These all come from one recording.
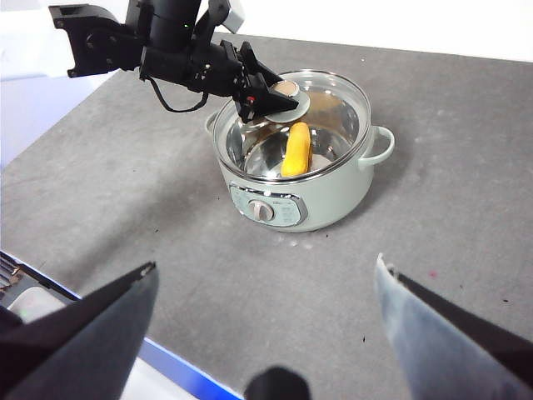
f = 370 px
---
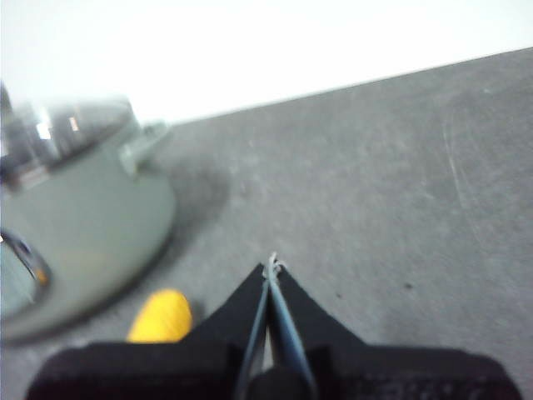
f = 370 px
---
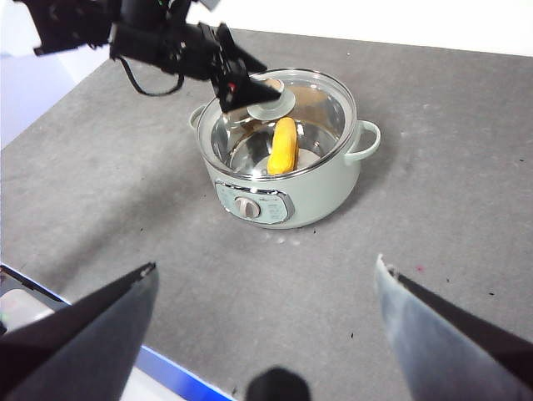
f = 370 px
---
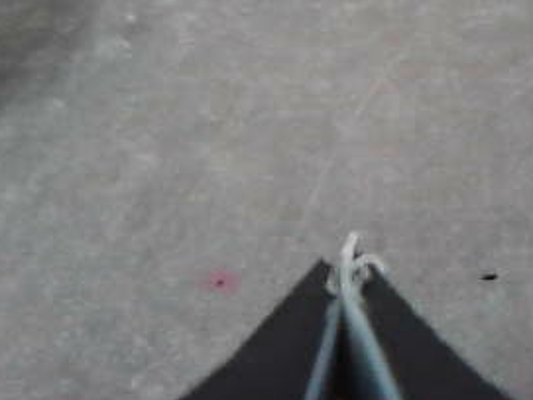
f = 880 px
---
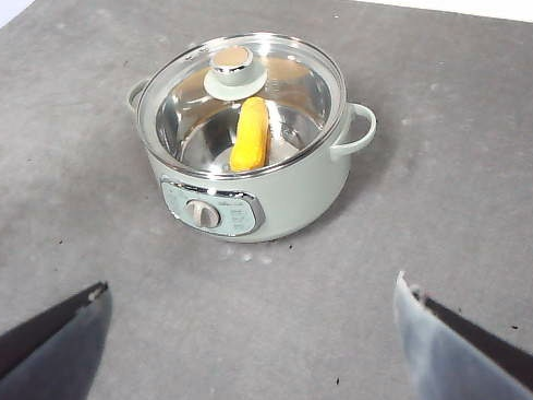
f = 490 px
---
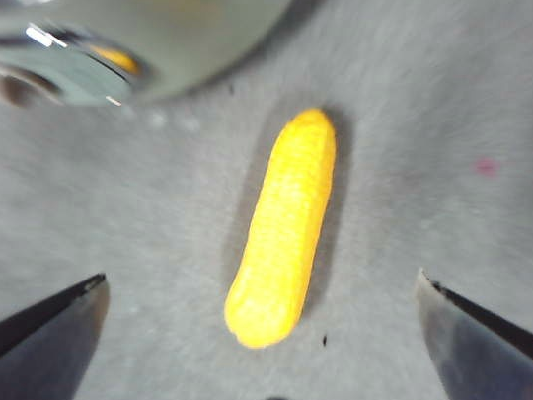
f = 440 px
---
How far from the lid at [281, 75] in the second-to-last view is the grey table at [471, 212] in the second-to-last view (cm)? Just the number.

27.9

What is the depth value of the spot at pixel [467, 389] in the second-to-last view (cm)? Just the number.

10.1

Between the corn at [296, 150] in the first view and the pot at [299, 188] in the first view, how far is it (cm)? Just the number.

12.1

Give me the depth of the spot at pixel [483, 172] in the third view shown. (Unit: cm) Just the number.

59.1

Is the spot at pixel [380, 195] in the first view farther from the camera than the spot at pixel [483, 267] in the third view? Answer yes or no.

Yes.

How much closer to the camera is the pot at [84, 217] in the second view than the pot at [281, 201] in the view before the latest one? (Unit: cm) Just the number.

22.0

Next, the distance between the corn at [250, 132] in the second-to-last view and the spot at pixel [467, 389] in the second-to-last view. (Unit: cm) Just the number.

51.6

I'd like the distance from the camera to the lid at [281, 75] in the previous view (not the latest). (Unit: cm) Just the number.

60.4

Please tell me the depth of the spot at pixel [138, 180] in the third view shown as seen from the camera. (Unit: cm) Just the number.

72.3

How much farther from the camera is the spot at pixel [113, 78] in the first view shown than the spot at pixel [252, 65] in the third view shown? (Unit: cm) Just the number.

50.4

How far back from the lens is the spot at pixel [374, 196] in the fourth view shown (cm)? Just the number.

32.7

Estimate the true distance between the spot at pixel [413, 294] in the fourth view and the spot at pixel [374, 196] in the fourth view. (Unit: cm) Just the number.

5.1

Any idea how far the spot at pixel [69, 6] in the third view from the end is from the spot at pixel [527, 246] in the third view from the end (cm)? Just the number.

28.0

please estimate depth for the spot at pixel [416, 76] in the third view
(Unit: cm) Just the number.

75.4

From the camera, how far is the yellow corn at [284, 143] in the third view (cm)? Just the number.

59.8

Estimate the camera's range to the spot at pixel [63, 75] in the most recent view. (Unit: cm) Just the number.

22.2

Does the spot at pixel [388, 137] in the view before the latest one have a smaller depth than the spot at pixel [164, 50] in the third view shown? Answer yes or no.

No.

